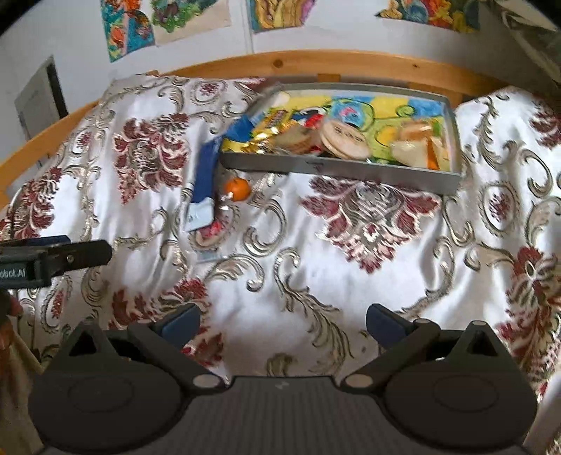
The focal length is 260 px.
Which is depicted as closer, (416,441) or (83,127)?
(416,441)

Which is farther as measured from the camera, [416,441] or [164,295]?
[164,295]

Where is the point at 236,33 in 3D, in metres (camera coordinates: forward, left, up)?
(0.473, 0.114, 0.512)

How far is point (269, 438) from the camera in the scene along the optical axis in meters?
0.04

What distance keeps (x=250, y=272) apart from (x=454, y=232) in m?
0.23

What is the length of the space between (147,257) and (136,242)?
0.04 meters

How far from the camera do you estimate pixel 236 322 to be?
0.25 meters

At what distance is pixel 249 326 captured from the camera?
0.796 feet

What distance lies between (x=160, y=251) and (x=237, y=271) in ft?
0.36

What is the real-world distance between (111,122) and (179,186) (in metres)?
0.20

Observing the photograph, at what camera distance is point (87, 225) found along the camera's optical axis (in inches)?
12.72

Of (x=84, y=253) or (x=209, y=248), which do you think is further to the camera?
(x=209, y=248)

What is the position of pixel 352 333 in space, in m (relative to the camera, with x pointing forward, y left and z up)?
(0.215, -0.061, -0.080)

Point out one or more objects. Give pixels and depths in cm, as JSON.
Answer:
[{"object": "small orange sweet", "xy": [238, 189], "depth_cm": 36.0}, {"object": "round biscuit pack", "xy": [342, 140], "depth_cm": 30.2}, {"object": "tray", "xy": [350, 167], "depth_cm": 30.2}, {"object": "curved wooden rail", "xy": [315, 65], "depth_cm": 43.7}]

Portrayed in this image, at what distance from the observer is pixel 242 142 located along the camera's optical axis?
0.41m

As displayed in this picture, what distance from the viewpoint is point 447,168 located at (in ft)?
0.83

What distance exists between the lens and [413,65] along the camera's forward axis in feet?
1.20

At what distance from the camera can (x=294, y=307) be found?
25.3 centimetres
